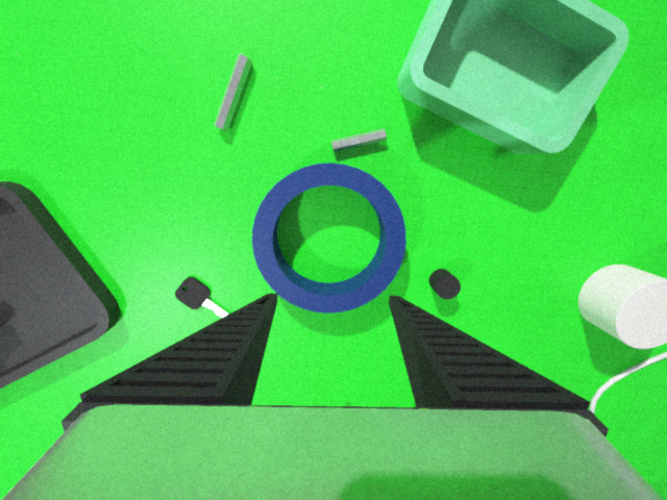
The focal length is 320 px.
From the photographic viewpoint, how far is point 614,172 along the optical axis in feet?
0.766

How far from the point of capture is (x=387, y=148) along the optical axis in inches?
8.81

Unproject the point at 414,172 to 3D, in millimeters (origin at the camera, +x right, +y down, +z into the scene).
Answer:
(57, -55, 229)

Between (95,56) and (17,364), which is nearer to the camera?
(95,56)

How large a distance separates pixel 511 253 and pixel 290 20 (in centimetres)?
22.4

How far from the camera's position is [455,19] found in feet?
0.660

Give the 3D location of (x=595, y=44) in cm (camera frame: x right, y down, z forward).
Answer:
(15.7, -12.3, 19.4)

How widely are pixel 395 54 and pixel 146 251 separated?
221 millimetres

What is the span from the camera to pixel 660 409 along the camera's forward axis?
0.962 ft

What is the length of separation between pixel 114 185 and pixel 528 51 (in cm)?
29.1

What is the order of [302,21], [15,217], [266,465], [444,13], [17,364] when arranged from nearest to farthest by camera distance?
[266,465]
[444,13]
[302,21]
[15,217]
[17,364]

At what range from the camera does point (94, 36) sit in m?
0.200

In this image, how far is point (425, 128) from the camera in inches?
8.70

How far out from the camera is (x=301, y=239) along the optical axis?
0.239 m

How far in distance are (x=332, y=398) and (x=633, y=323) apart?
230mm

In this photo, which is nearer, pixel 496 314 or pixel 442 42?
pixel 442 42

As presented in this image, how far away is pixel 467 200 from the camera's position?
0.235 m
